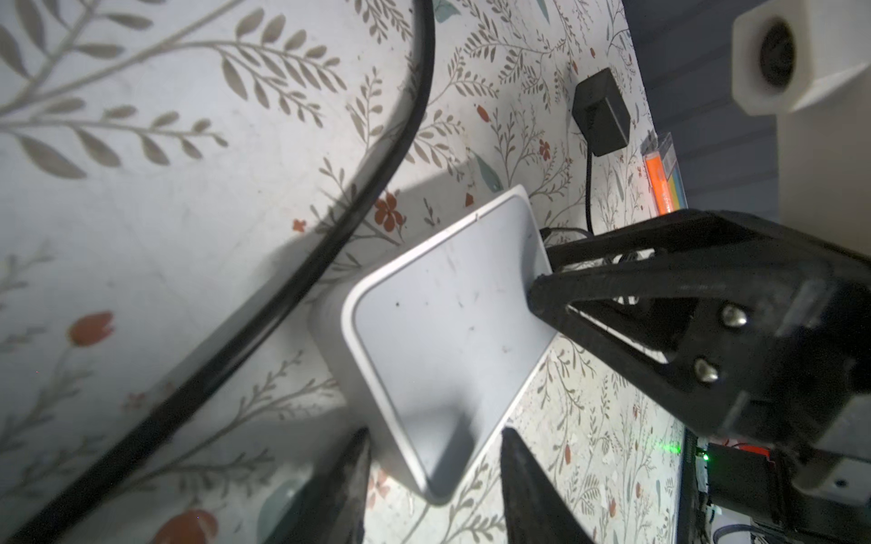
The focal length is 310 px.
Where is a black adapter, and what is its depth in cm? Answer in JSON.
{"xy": [600, 112], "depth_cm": 23.2}
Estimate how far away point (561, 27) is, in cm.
24.4
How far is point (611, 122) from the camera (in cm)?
23.5
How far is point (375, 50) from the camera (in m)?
0.118
